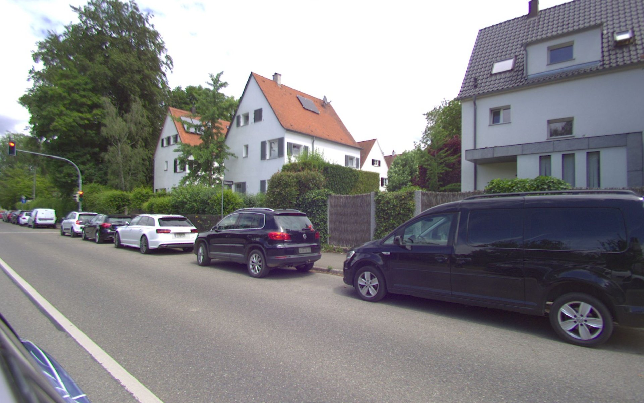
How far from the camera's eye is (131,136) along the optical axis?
3446 centimetres

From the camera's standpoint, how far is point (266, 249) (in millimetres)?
7831

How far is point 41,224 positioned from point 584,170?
3907cm

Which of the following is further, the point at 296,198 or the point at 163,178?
the point at 163,178

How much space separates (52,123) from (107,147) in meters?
5.36

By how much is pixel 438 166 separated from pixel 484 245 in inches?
806

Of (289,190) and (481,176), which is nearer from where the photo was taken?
(289,190)

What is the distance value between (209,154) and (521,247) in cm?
2338

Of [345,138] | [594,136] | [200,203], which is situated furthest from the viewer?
[345,138]

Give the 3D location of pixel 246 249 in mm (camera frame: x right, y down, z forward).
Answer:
(-1719, 1166, 8153)

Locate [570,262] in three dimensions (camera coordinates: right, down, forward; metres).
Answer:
(3.07, 0.73, 4.05)

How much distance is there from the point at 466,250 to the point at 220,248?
6364 mm

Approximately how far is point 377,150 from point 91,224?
130 feet

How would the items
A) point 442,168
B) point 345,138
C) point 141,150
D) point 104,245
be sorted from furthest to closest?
point 141,150, point 345,138, point 442,168, point 104,245

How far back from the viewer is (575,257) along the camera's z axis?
4057mm

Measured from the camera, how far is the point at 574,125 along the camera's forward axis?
46.5 feet

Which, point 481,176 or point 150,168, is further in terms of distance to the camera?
point 150,168

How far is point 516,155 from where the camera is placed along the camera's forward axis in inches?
601

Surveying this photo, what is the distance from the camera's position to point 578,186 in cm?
763

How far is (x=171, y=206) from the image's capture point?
20987mm

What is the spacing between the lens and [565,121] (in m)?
14.5

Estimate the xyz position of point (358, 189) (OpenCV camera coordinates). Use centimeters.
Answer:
(203, -51, 1655)

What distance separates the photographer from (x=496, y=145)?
51.7 ft
